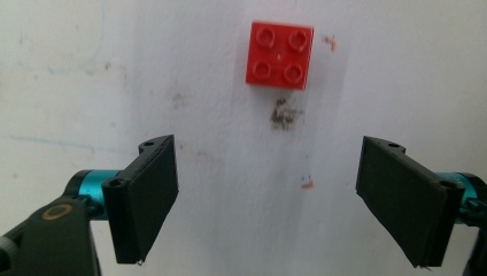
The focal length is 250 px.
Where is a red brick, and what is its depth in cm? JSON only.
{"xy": [281, 54], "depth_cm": 14.9}
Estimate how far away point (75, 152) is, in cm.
19.2
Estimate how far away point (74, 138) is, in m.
0.19
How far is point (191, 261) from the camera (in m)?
0.20
